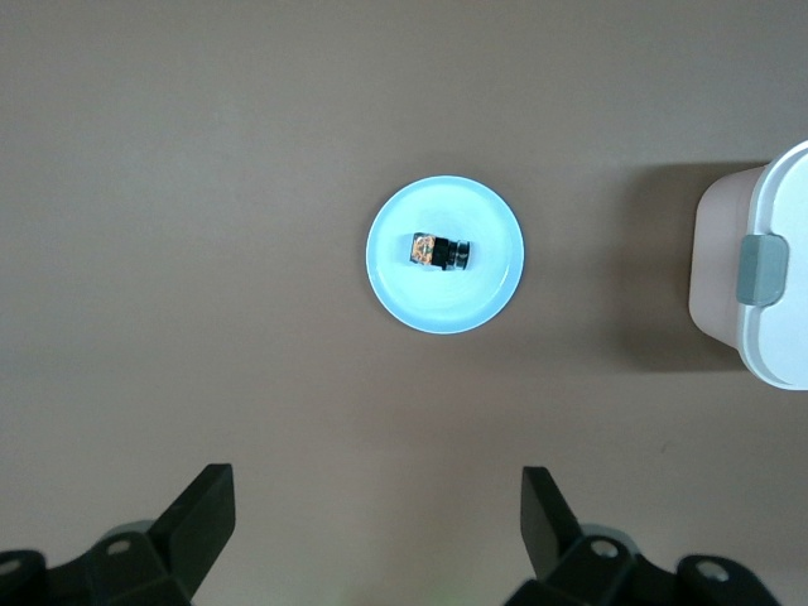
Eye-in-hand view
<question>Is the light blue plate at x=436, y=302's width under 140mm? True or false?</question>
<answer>false</answer>
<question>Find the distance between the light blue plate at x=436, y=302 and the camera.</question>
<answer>~598mm</answer>
